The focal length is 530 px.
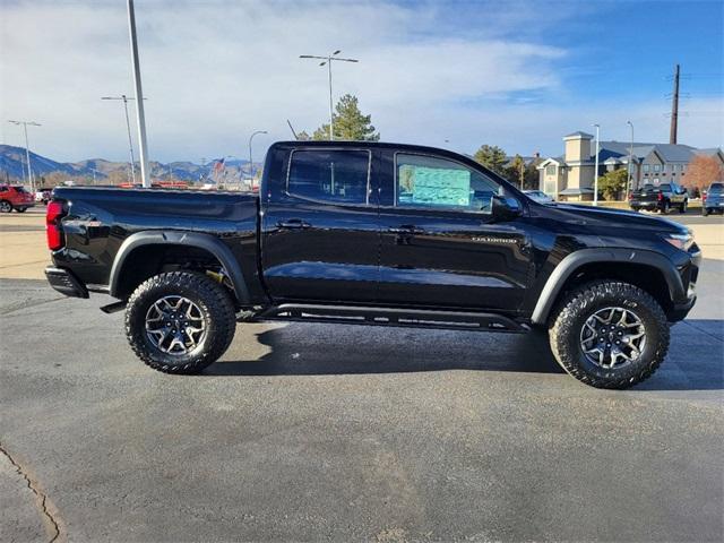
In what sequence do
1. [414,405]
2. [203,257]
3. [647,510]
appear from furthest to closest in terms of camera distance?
[203,257] > [414,405] > [647,510]

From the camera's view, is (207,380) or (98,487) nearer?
(98,487)

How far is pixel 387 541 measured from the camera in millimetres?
2422

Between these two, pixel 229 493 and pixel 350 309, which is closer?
pixel 229 493

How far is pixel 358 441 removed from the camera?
3332 mm

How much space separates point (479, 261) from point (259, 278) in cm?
181

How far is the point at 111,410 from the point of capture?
377 centimetres

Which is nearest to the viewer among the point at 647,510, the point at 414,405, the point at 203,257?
the point at 647,510

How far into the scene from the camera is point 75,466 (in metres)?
3.00

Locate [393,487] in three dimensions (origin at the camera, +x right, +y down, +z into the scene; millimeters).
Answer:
(167, 1159, 2844)

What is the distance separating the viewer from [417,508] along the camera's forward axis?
105 inches

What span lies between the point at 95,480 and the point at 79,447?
1.49 feet

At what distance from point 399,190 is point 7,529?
3.30 metres

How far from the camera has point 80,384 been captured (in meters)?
4.27

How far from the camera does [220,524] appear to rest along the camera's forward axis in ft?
8.29

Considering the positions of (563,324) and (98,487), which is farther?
(563,324)

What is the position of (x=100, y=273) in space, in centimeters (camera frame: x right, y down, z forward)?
(-223, 1, 450)

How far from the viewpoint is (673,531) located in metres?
2.51

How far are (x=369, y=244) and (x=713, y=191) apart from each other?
3007cm

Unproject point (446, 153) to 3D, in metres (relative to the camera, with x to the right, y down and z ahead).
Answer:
(0.70, -0.98, 4.36)

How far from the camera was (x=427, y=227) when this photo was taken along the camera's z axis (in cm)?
423

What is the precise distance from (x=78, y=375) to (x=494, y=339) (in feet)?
13.0

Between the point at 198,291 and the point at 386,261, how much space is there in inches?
61.5
